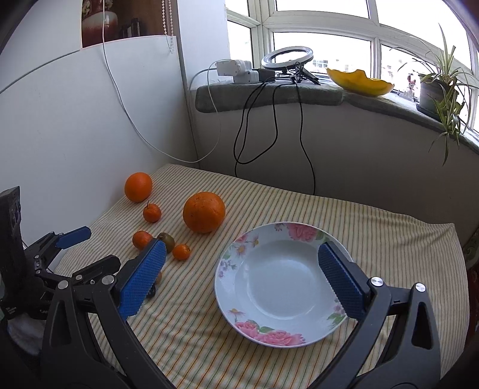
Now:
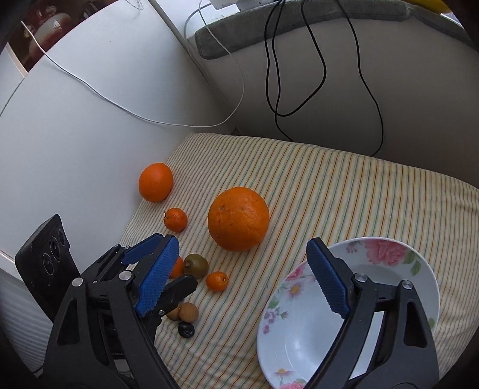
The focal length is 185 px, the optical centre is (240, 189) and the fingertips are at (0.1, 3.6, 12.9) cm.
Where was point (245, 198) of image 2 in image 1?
[213, 195]
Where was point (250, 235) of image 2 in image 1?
[213, 216]
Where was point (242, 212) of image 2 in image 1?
[211, 201]
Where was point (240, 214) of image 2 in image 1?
[210, 202]
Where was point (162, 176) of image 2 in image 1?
[146, 183]
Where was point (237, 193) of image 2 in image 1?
[208, 193]
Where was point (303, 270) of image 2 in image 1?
[247, 237]
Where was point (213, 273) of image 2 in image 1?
[180, 244]
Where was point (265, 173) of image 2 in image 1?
[224, 193]
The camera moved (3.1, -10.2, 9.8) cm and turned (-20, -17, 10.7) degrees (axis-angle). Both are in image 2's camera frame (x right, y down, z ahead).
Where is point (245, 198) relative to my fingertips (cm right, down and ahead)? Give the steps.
Match in image 1: (213, 195)
Lens distortion: small
Corrected for the turn = (213, 195) rotated by (20, 17, -10.7) degrees = (264, 128)
Shift in y = 128 - 198 = -70 px
Pixels from centre = 128 - 189 = -61 px
Depth = (focal length * move down - pixels from centre * move ahead) / shift = (185 * (-10.2) - (-61) * 9.8) / (-70) = (-1887 - (-597.8)) / (-70) = -1289.2 / (-70) = 18.4 cm
Right of the camera = (x - centre x) * depth / focal length = (245 - 240) * 18.4 / 185 = 0.5 cm
Down from the camera = (y - centre y) * depth / focal length = (198 - 189) * 18.4 / 185 = 0.9 cm
From the fingertips = (right, down, depth) - fingertips = (0.5, 0.9, 18.4) - (0.1, 3.6, 12.9) = (0.4, -2.7, 5.5) cm
Between the fingers? no
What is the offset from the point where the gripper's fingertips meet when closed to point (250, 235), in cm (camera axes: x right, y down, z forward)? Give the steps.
Match in image 1: (213, 216)
Lens distortion: small
Corrected for the turn = (213, 216) rotated by (20, 17, -10.7) degrees = (268, 150)
Shift in y = 150 - 235 = -85 px
Pixels from centre = 150 - 189 = -39 px
Depth = (focal length * move down - pixels from centre * move ahead) / shift = (185 * (-10.2) - (-39) * 9.8) / (-85) = (-1887 - (-382.2)) / (-85) = -1504.8 / (-85) = 17.7 cm
Right of the camera: about 0.9 cm
Down from the camera: about 4.6 cm
From the fingertips = (right, down, depth) - fingertips = (0.9, 4.6, 17.7) - (0.1, 3.6, 12.9) = (0.8, 1.0, 4.8) cm
Between the fingers? no
